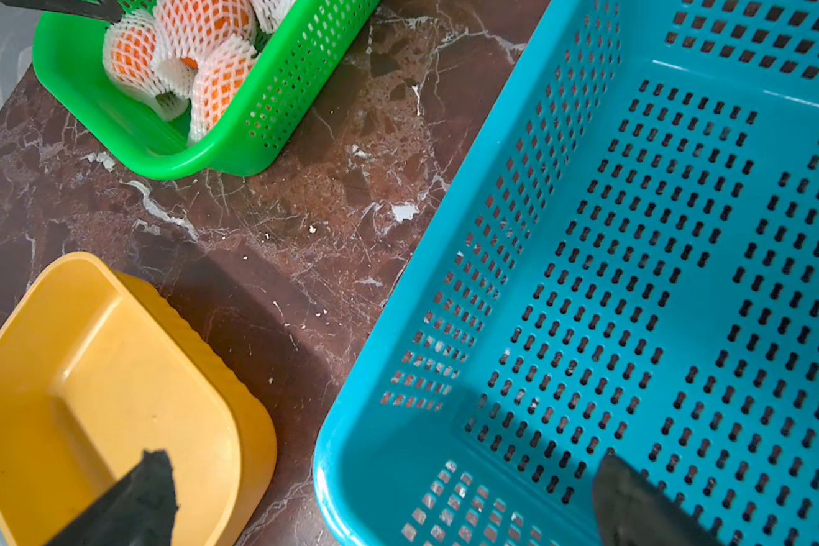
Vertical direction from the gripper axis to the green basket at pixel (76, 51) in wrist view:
up
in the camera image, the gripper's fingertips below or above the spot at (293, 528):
above
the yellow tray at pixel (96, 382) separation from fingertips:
0.374 m
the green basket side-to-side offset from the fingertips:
0.280 m left
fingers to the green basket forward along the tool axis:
0.346 m
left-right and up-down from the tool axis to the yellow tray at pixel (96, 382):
0.249 m left / 0.186 m down
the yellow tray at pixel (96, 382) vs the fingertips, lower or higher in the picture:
higher
